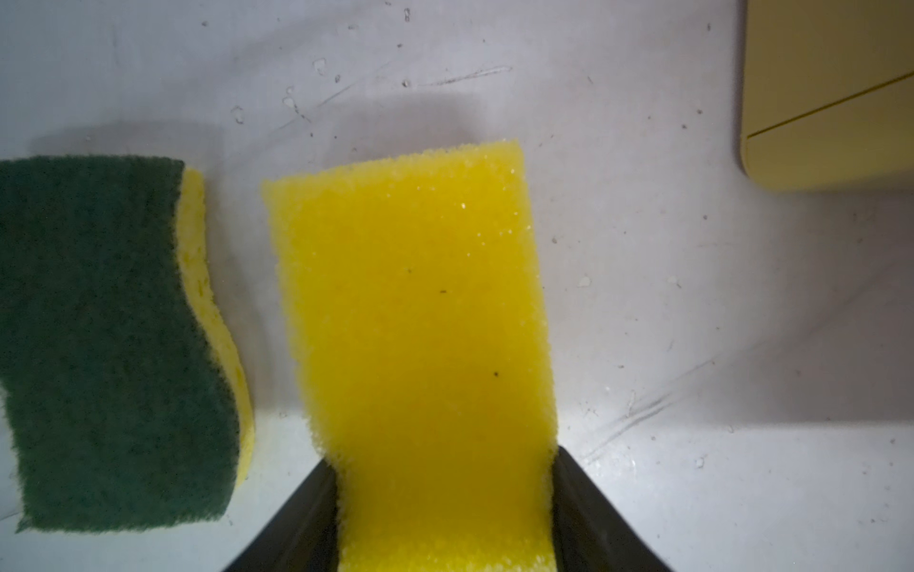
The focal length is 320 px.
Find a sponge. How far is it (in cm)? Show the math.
Location: (131, 420)
Opposite edges: (93, 156), (143, 528)
Span in the image = √((143 - 93)² + (528 - 156)²) = 375 px
Real span ≈ 11.2 cm
Distance from the camera = focal length × real span / span in the image = 320 × 11.2 / 375 = 9.6 cm
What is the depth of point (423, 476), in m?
0.08
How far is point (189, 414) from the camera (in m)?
0.10
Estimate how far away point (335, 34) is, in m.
0.11
